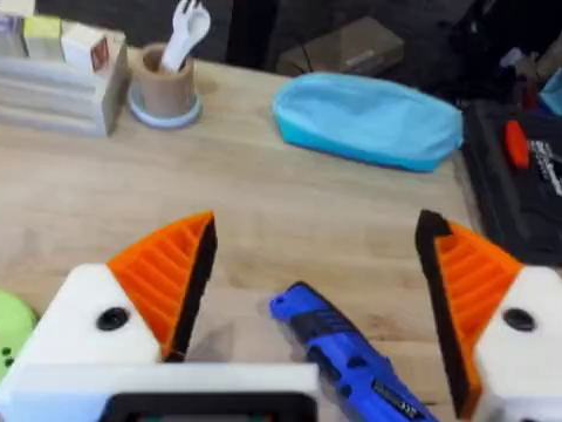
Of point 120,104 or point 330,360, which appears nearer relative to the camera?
point 330,360

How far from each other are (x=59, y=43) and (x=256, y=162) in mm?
228

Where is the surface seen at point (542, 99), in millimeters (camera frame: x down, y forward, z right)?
(-514, 1887, 1202)

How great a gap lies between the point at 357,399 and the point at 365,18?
219.9 centimetres

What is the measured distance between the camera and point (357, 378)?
355mm

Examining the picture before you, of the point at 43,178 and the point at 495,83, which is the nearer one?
the point at 43,178

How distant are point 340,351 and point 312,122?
0.871 feet

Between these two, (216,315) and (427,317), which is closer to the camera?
(216,315)

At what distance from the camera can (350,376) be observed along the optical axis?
1.168 ft

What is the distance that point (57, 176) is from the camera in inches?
17.11

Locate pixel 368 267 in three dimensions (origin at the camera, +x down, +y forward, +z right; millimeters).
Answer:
(62, 459, 95)

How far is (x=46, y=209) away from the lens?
414 mm

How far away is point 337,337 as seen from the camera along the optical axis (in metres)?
0.37

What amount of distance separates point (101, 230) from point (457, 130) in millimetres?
413

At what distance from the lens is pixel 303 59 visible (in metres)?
1.93

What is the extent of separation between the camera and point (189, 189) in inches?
18.13

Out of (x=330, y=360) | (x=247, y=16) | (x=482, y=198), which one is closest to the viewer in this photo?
(x=330, y=360)

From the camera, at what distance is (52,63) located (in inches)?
17.40

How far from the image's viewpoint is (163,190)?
17.83 inches

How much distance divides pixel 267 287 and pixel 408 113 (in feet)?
0.85

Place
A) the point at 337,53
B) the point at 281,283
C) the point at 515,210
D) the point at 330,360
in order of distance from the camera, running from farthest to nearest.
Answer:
the point at 337,53
the point at 515,210
the point at 281,283
the point at 330,360

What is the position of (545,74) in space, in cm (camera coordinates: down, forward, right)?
(-68.8, 206.5, 132.9)

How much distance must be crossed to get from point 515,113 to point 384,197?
9.18 inches
